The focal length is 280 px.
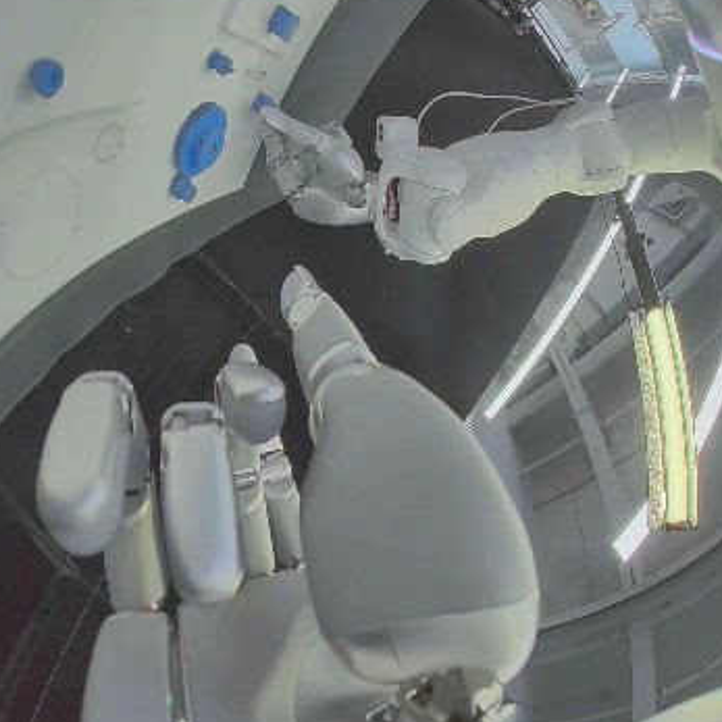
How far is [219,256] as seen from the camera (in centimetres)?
78.0

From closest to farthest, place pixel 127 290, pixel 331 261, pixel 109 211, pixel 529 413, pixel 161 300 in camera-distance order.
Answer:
pixel 109 211 → pixel 127 290 → pixel 161 300 → pixel 331 261 → pixel 529 413

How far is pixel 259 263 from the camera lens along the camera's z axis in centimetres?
89.7

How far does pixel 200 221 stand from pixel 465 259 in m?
1.07

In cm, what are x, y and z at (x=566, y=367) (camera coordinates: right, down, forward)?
(202.1, -0.3, 238.2)

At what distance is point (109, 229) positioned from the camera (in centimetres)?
16.4

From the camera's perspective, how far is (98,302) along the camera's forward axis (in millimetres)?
199

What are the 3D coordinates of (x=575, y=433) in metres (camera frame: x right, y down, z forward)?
(2.092, 0.493, 2.275)

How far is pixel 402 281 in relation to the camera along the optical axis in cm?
114.9

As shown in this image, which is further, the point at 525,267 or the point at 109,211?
the point at 525,267

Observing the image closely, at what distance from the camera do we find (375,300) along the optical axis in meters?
1.16

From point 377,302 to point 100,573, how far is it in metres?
1.18

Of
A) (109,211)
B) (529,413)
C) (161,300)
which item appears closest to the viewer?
(109,211)

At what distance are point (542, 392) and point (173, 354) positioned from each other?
3.33 m

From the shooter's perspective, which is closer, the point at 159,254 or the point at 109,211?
the point at 109,211

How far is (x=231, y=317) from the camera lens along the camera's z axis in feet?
2.66

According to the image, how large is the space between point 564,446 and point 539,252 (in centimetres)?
188.7

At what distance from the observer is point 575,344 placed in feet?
9.57

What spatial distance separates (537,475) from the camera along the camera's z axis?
2414 mm

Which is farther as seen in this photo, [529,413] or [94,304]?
[529,413]

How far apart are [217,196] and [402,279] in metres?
0.90

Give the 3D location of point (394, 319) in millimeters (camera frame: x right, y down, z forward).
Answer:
(143, -142, 1201)

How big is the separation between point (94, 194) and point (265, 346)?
29.90 inches
